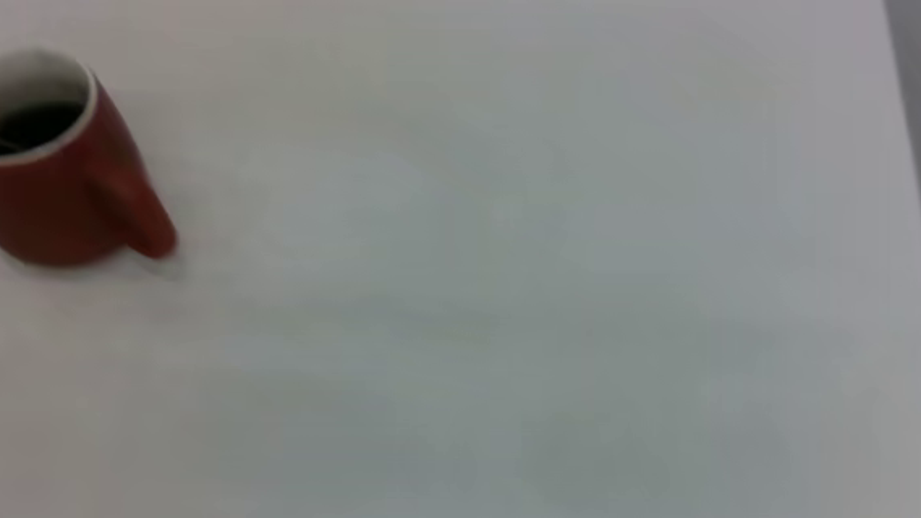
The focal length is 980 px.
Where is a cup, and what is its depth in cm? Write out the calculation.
Pixel: (54, 191)
Edges: (74, 59), (74, 266)
Apparent span = 266 - 59 = 207 px
Actual span ≈ 11.2 cm
Distance = focal length * actual span / apparent span = 980 * 11.2 / 207 = 53.0 cm
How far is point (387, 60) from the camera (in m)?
0.648
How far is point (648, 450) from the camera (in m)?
0.529
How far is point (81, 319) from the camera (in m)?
0.552
